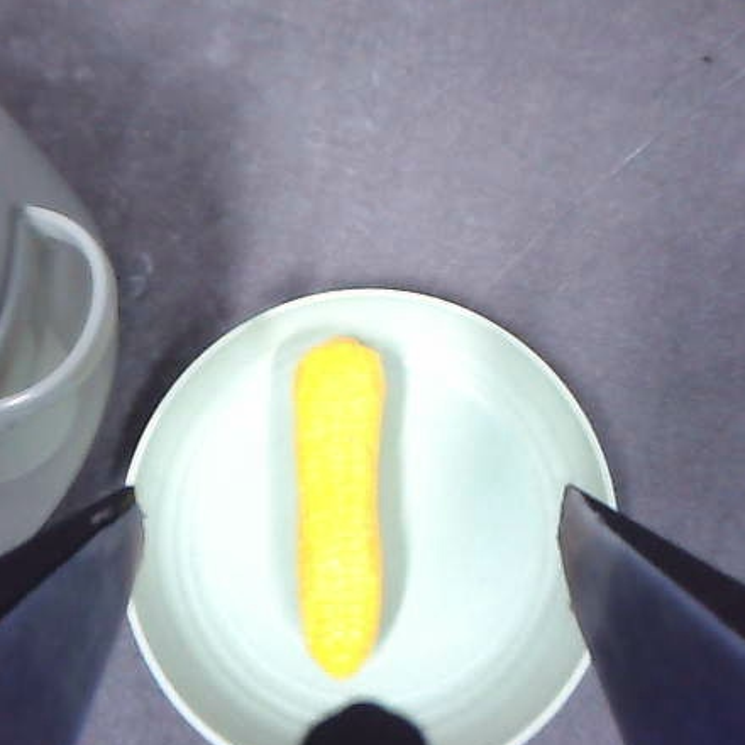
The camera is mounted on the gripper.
<question>What's the biggest dimension of the corn?
a. 24.1 centimeters b. 13.3 centimeters</question>
<answer>b</answer>
<question>How broad is the corn?
a. 3.0 centimeters b. 5.0 centimeters</question>
<answer>a</answer>
<question>What's the depth to the corn?
a. 53.9 centimeters b. 31.2 centimeters</question>
<answer>b</answer>
